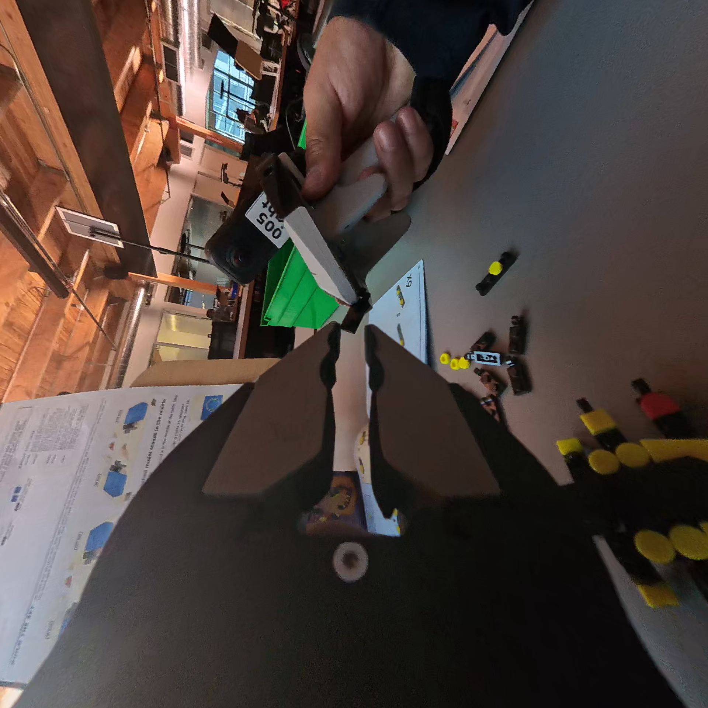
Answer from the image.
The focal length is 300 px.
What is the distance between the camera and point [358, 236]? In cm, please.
19 cm
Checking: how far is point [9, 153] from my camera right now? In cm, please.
336 cm
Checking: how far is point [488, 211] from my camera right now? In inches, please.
8 in
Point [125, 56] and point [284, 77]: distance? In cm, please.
350 cm
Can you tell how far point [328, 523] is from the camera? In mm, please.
267 mm
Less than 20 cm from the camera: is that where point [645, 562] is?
yes
